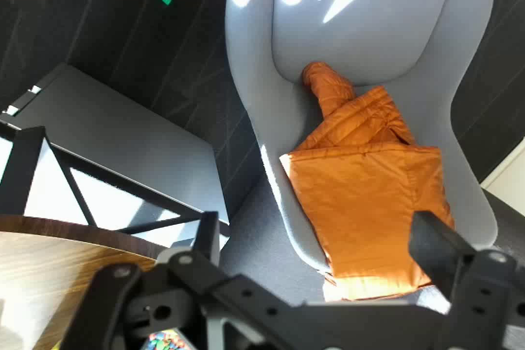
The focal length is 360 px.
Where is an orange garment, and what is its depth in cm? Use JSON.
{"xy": [365, 176], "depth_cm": 76.7}
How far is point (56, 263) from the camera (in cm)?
32.3
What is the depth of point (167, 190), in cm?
89.7
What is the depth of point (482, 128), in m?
1.670
